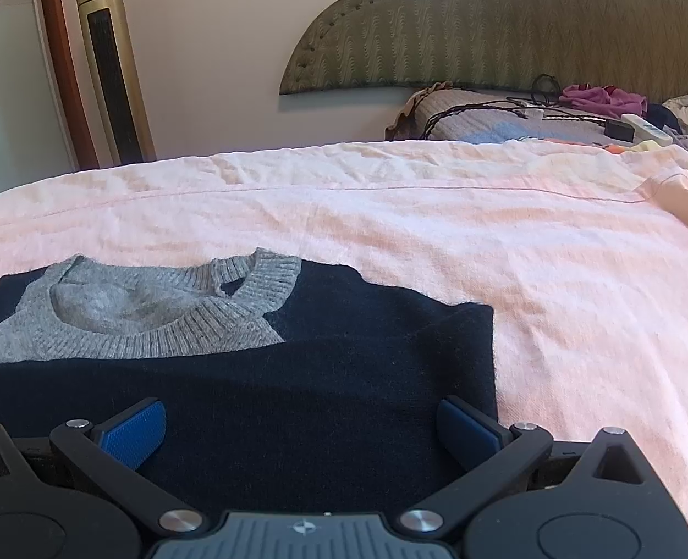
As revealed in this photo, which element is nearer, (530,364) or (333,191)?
(530,364)

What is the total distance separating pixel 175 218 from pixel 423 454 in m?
0.276

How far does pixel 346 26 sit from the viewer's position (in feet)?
3.271

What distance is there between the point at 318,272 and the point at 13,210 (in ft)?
1.613

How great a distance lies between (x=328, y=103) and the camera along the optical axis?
1.143 m

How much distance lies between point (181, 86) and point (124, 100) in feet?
0.749

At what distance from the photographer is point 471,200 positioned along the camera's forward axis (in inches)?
11.83

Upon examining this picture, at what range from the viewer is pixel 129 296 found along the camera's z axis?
21.5 centimetres

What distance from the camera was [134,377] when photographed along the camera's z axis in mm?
137

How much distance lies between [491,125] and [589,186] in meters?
0.403

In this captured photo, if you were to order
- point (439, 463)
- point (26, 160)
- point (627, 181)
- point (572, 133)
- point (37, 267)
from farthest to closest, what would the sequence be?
1. point (26, 160)
2. point (572, 133)
3. point (627, 181)
4. point (37, 267)
5. point (439, 463)

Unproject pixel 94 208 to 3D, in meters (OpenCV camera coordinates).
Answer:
(-0.259, -0.079, 0.366)

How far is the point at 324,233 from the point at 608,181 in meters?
0.290

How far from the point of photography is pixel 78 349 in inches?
6.85

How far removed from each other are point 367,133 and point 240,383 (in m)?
1.167

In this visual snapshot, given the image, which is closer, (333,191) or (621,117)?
(333,191)

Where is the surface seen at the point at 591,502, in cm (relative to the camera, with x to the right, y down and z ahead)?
(4.4, 3.7, 5.3)

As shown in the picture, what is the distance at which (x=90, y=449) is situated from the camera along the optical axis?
0.069m

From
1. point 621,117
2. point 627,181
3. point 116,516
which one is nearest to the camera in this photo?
point 116,516

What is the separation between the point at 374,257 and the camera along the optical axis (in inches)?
9.41

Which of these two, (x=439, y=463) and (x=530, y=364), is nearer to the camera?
(x=439, y=463)

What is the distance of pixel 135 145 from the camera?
1004 millimetres

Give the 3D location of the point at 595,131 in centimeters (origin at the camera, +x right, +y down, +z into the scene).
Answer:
(54.8, -32.3, 71.6)
